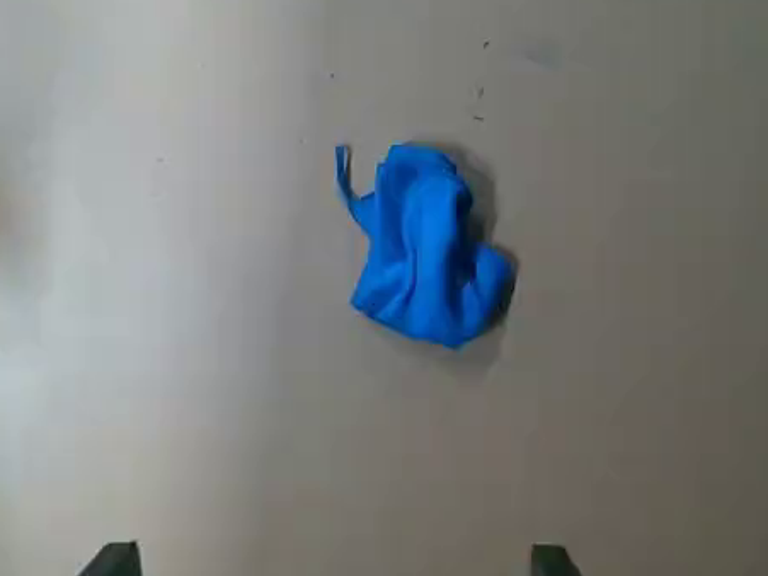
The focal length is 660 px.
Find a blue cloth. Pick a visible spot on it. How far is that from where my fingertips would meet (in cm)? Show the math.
Where the fingertips would meet: pixel (340, 551), depth ≈ 15.6 cm
Blue cloth: pixel (426, 258), depth ≈ 50.6 cm
Ahead = object depth - fingertip depth = 50.6 - 15.6 = 35.0 cm
Right of the fingertips ≈ 4.7 cm
Down from the fingertips ≈ -10.2 cm
Total distance = sqrt(ahead^2 + right^2 + down^2) = sqrt(35.0^2 + 4.7^2 + (-10.2)^2) = 36.8 cm
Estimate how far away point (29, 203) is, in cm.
54.7
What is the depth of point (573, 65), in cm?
51.5
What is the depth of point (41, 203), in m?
0.547
